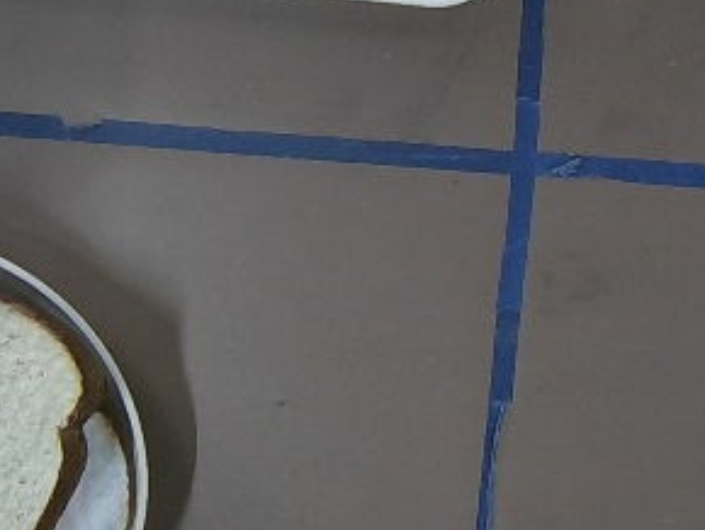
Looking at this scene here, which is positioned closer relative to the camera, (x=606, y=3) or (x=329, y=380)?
(x=606, y=3)

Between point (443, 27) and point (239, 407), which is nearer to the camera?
point (443, 27)

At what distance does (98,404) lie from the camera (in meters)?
0.456

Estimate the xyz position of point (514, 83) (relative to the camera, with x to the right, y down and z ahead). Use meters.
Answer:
(0.066, -0.074, 0.459)

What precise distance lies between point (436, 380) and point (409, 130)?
0.107 metres

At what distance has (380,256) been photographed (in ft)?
1.555

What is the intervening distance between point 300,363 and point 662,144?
0.582 feet

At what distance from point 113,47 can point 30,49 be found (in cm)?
3.4

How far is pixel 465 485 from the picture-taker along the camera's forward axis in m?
0.486

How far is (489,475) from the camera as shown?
484 millimetres

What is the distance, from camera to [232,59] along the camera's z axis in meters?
0.467

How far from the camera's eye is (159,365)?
49.0 cm

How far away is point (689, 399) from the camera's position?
0.473m

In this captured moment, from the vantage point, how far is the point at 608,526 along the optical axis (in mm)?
484

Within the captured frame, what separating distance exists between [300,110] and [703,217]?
173 millimetres

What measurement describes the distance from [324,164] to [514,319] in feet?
0.337

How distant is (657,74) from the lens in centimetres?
45.4

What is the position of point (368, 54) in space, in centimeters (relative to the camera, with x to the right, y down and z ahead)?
(0.7, -8.6, 46.2)

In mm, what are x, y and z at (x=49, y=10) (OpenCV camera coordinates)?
(-123, -104, 470)

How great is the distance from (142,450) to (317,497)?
78 millimetres

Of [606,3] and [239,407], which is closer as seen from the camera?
[606,3]
